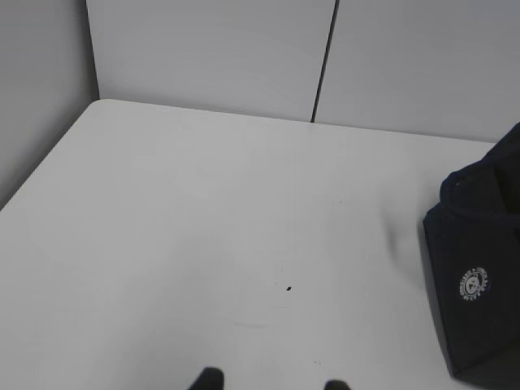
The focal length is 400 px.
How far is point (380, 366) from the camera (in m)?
0.33
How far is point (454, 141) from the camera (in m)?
0.56
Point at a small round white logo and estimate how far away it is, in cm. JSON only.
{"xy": [471, 284], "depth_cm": 33.5}
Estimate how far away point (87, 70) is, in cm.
57.3
